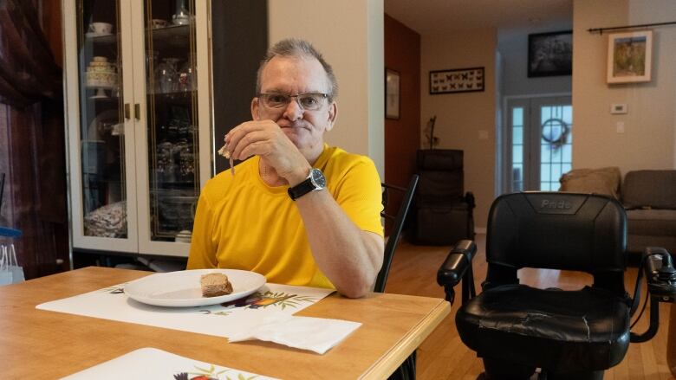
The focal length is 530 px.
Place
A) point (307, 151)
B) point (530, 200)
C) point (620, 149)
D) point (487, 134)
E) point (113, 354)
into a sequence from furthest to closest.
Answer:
point (487, 134) > point (620, 149) > point (530, 200) > point (307, 151) > point (113, 354)

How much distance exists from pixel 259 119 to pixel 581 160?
497 cm

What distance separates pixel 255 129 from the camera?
40.6 inches

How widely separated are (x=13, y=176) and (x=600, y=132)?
5.11 meters

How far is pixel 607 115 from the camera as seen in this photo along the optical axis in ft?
17.6

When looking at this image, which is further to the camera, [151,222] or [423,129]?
[423,129]

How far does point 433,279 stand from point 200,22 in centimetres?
269

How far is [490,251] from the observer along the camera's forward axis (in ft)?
6.70

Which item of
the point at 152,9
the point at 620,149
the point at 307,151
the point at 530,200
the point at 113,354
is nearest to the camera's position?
the point at 113,354

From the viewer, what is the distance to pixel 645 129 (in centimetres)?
521

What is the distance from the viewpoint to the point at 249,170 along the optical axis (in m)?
1.40

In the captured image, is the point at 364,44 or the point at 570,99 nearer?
the point at 364,44

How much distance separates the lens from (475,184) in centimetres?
689

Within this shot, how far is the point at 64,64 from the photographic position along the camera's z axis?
2.83 metres

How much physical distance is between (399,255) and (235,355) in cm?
468

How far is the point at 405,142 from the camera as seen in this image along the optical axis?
6.56 meters

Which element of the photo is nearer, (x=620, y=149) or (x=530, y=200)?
(x=530, y=200)

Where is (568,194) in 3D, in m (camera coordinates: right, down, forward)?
(0.88, 0.02, 2.04)

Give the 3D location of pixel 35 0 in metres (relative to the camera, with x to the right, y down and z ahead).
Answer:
(-1.62, -1.02, 2.85)

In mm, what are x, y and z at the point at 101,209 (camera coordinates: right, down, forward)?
(-1282, 104, 2893)

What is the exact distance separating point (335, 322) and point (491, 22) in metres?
6.23

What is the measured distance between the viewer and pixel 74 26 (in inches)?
111

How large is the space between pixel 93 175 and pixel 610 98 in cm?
480
